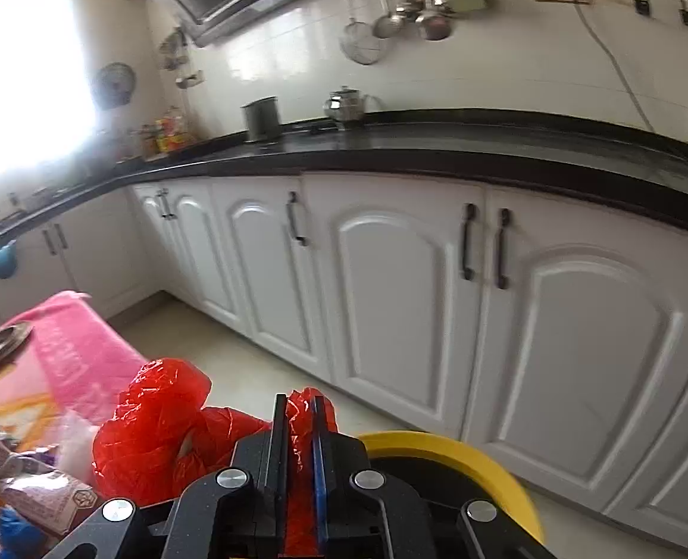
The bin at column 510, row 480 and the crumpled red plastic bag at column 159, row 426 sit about 31.1 centimeters from each other.
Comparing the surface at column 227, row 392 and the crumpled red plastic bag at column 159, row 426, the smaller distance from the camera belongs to the crumpled red plastic bag at column 159, row 426.
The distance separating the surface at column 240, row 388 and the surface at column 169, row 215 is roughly 70.6 centimeters.
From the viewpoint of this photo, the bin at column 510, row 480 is 27.7 centimeters away.
